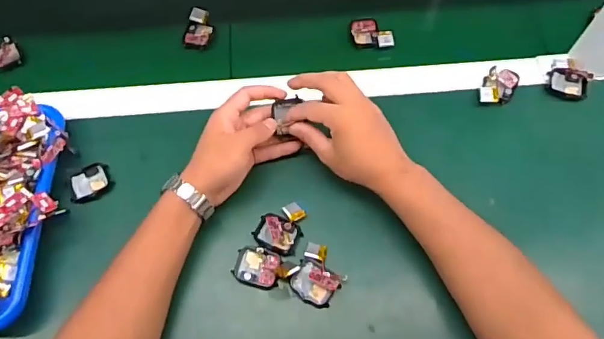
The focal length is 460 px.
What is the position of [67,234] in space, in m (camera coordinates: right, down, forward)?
(-0.254, 0.071, 0.502)

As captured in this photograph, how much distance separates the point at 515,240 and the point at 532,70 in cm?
21.1

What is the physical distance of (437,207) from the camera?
0.439 metres

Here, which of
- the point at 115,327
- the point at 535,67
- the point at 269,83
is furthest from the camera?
the point at 535,67

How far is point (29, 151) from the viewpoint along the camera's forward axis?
50.2 cm

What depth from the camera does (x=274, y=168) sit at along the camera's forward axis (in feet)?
1.723

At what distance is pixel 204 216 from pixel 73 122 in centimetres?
20.5

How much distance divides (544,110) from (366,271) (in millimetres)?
290

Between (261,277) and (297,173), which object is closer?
(261,277)

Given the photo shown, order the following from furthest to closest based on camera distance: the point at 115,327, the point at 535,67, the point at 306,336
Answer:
the point at 535,67
the point at 306,336
the point at 115,327

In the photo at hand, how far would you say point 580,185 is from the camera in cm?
53.1

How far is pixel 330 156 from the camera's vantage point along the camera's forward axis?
1.549 ft

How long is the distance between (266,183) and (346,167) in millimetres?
101

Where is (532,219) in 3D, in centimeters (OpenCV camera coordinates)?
(26.7, 5.8, 53.8)

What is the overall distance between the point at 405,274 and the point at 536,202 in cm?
19.0

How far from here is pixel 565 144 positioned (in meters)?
0.543

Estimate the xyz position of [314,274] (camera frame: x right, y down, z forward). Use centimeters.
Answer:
(1.3, 10.4, 46.1)

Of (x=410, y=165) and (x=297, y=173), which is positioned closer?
(x=410, y=165)

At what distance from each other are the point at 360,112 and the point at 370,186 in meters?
0.076

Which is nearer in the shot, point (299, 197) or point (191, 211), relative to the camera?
point (191, 211)

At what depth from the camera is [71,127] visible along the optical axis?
20.97 inches

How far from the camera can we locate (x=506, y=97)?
551 mm

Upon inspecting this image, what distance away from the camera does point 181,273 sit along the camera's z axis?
0.460 m
